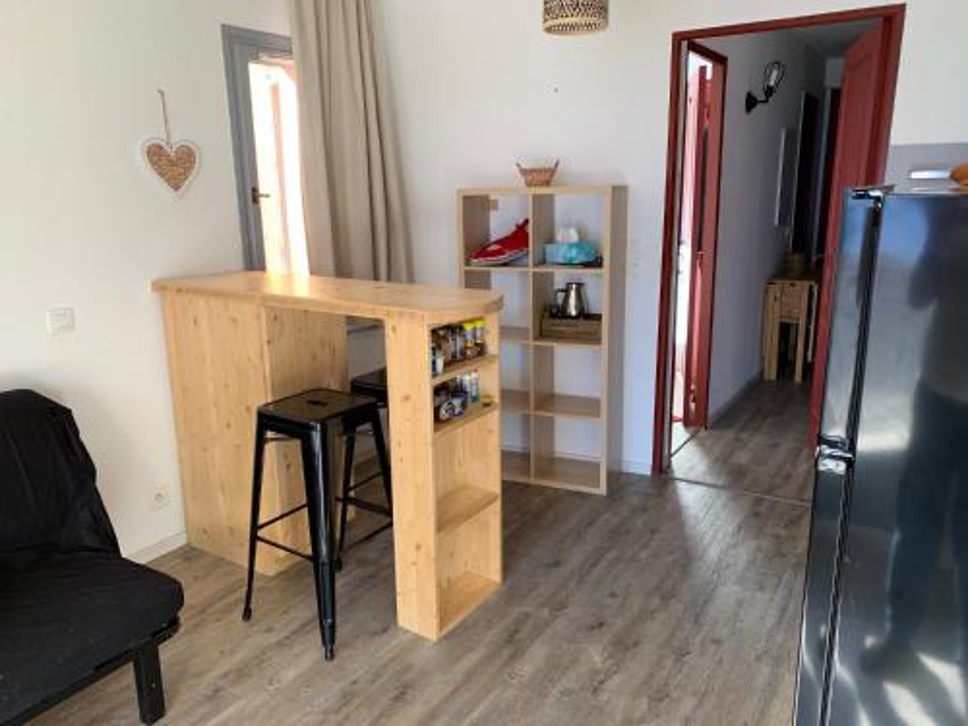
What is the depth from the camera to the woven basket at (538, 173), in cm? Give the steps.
Opposite edges: (516, 166), (559, 163)
True size parallel to the image plane ≈ 20.2 cm
Size in pixels = √((559 − 516)² + (166 − 163)²) = 43 px
Focal length ≈ 730 px
Depth = focal length × true size ÷ size in pixels = 730 × 20.2 ÷ 43 = 342.9 cm
